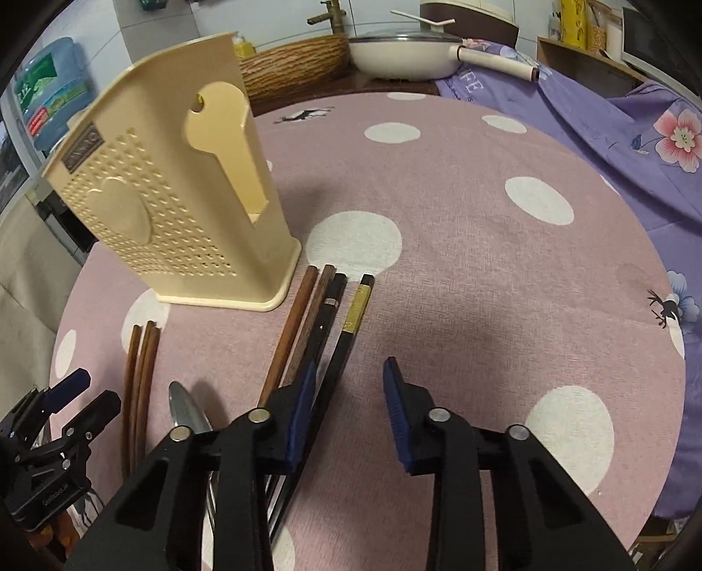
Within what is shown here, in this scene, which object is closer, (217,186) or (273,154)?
(217,186)

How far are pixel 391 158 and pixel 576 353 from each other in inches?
9.45

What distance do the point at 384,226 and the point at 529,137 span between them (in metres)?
0.286

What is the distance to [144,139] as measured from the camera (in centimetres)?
6.5

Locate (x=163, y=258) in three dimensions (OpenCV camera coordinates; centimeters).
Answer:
(-11.6, -2.3, 13.7)

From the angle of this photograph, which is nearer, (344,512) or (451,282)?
(344,512)

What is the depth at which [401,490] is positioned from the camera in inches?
3.95

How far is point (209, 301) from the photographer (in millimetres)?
176

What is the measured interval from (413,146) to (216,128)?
0.715 ft

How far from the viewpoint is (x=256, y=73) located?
1.470 ft

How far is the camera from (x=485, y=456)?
6.3 cm

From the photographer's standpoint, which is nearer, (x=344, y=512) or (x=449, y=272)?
(x=344, y=512)

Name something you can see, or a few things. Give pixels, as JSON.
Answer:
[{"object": "purple flowered cloth", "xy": [614, 132]}, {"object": "gold band", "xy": [353, 323]}, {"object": "white pan", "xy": [404, 55]}]

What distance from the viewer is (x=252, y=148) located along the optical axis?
0.121 metres

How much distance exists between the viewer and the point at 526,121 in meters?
0.375

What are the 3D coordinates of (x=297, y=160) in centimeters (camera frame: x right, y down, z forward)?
(-6.2, -15.8, 28.2)

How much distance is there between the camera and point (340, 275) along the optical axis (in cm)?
16.8

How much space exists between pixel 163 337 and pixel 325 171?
0.706ft
